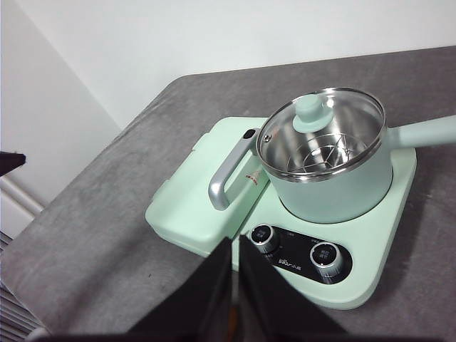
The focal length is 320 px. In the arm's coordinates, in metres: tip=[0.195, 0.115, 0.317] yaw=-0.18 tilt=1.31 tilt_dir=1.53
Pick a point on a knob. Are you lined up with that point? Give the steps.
Knob: at (309, 113)
Where the gripper would land, going straight down: below the picture
Gap right in the picture ≈ 0.044 m
Gap up in the picture ≈ 0.252 m
Picture right, in the arm's axes = (cos(yaw), sin(yaw)) = (cos(-0.18), sin(-0.18)) = (0.984, -0.179)
Picture up, in the arm's axes = (-sin(yaw), cos(yaw)) = (0.179, 0.984)
Move = gap right × picture right + gap up × picture up = 0.044 × (0.984, -0.179) + 0.252 × (0.179, 0.984) = (0.088, 0.240) m
New position = tip + move = (0.195, 0.115) + (0.088, 0.240) = (0.283, 0.355) m
Distance to move = √(0.088² + 0.240²) = 0.256 m
Lined up (within 0.02 m)? 0.256 ≥ 0.02, so no
